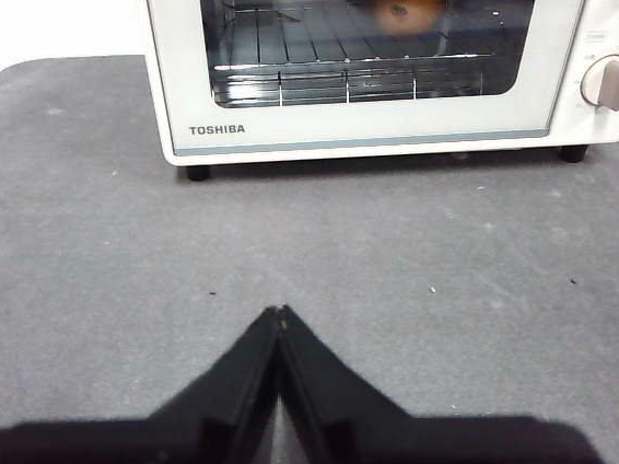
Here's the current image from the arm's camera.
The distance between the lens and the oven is thirty-six centimetres.
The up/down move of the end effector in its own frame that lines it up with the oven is four centimetres up.
